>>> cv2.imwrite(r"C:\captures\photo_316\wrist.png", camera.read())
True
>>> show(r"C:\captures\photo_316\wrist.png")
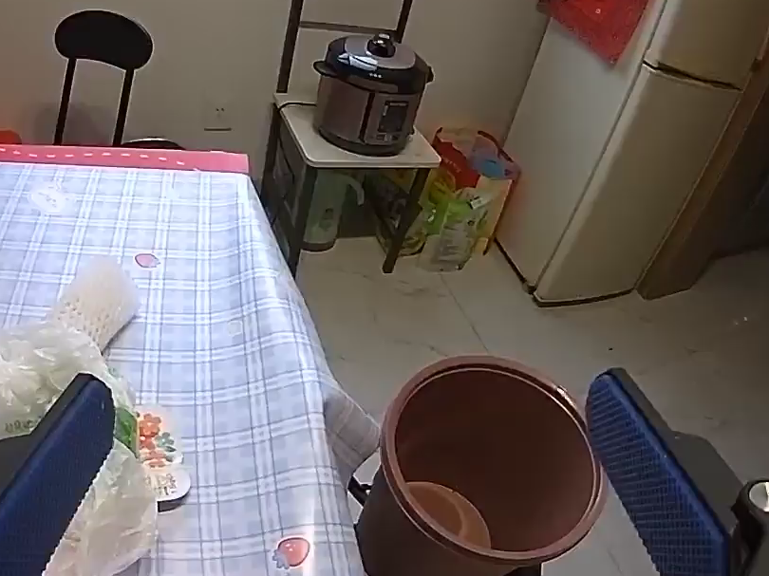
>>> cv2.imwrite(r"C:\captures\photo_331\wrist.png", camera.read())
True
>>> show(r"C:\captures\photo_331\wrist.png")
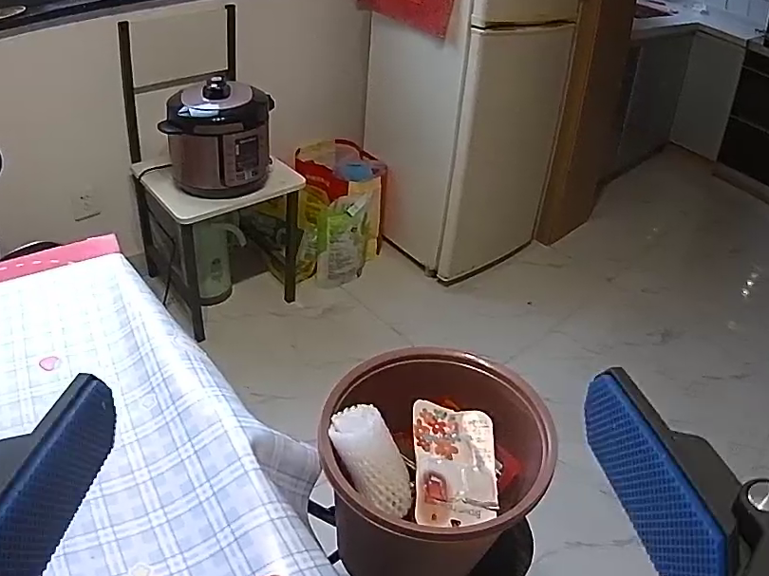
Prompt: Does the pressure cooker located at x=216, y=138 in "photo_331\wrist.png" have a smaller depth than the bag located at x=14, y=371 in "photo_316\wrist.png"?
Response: nope

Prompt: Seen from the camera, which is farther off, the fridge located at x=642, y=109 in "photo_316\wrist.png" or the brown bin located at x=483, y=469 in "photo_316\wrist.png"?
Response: the fridge

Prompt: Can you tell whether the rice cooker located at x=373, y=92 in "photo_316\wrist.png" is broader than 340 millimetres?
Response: nope

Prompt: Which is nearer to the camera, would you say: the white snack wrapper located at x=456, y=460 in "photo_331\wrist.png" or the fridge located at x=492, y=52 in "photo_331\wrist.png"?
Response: the white snack wrapper

